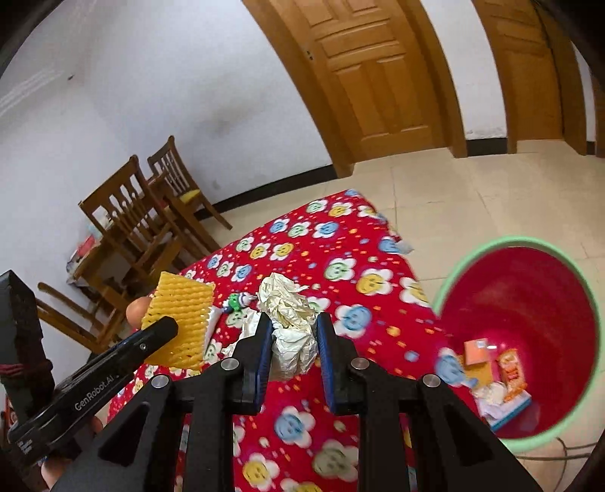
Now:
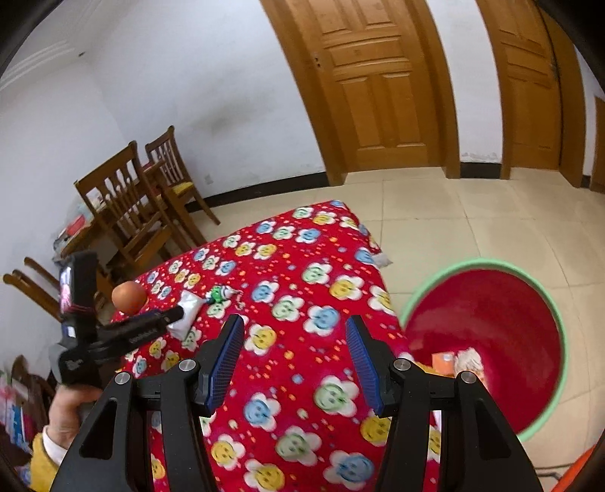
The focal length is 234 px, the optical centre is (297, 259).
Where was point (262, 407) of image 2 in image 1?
[294, 421]
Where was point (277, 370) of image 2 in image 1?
[308, 381]
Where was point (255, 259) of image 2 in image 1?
[271, 260]
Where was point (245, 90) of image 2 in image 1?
[241, 92]
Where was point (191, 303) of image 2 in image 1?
[208, 314]
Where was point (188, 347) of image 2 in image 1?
[209, 362]
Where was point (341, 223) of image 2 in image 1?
[359, 213]
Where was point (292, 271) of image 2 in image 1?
[313, 270]
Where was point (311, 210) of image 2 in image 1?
[325, 203]
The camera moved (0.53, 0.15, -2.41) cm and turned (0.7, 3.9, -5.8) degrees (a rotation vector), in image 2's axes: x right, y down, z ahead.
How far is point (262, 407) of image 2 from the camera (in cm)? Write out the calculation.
Same point in image 1: (294, 421)
Lens distortion: too large to triangulate
Depth ≈ 19.1 cm
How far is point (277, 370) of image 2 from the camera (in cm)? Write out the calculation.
Same point in image 1: (308, 381)
Lens distortion: too large to triangulate
Depth ≈ 21.7 cm
